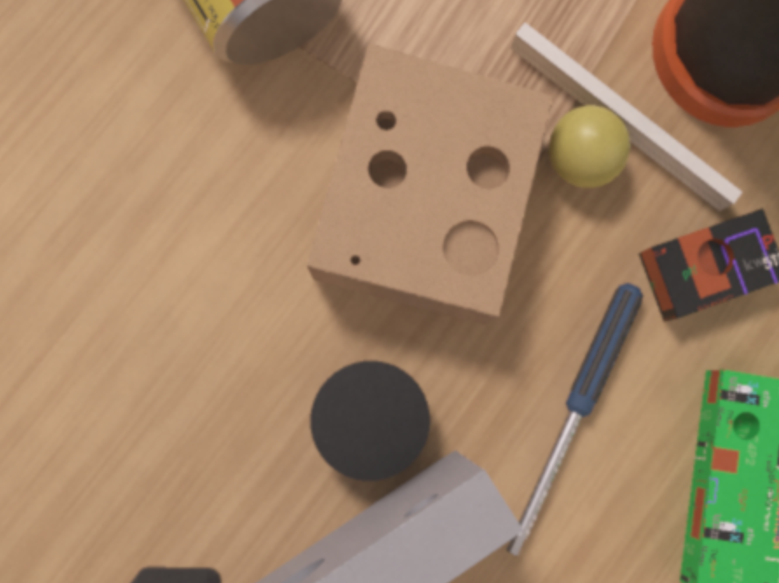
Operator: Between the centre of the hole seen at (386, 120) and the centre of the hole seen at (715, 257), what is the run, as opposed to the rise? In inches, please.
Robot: 7.3
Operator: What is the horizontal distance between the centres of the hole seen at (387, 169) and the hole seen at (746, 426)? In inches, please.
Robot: 8.9
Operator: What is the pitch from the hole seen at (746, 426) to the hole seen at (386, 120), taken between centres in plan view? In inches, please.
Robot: 9.5
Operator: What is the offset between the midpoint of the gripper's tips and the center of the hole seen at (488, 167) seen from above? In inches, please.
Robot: 5.5
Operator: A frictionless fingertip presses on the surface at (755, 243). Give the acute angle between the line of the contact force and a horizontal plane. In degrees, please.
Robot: 90
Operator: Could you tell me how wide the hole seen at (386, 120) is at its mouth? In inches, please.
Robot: 0.4
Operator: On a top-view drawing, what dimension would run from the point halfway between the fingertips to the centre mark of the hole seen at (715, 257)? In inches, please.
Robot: 7.6
